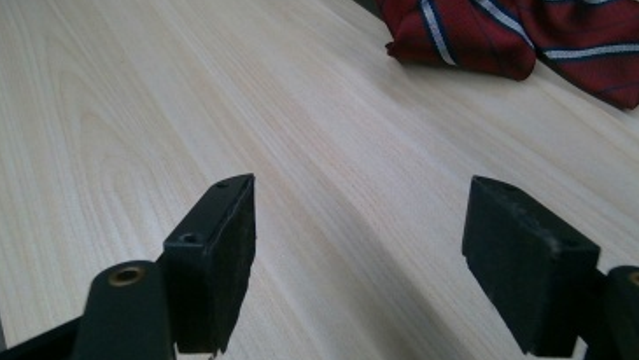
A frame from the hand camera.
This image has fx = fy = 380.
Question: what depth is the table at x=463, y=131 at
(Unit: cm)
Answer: I'd say 16.7 cm.

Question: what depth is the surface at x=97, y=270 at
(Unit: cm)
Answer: I'd say 16.9 cm.

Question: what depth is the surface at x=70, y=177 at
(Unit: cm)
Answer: I'd say 19.4 cm.

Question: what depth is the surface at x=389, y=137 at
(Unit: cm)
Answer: I'd say 17.2 cm.

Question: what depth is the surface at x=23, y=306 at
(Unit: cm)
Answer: I'd say 16.8 cm.

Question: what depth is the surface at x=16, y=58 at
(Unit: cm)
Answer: I'd say 24.4 cm.

